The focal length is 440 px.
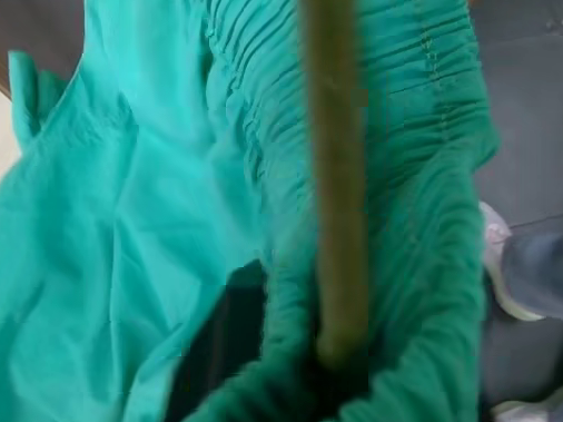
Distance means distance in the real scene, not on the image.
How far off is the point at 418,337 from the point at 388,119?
0.039 meters

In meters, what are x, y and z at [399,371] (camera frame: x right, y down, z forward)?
(0.017, 0.024, 0.064)

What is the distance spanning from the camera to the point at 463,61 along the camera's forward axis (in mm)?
85

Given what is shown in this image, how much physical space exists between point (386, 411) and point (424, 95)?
56 millimetres

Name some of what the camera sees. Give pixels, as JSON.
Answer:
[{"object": "shorts", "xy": [128, 242]}]

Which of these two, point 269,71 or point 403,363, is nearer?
point 403,363

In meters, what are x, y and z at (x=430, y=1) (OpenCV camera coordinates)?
(0.028, -0.040, 0.086)

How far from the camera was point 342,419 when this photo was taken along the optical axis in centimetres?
6.3

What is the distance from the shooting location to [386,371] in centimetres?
6.7

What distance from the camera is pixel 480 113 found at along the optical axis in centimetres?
8.2

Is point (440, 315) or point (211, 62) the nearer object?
point (440, 315)

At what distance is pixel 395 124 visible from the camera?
0.083 meters

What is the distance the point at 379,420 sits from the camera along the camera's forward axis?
6.2 centimetres

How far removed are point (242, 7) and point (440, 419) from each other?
0.086 metres

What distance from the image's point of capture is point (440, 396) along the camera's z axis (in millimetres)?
63

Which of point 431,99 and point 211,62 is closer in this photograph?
point 431,99

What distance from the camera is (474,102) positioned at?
83 mm
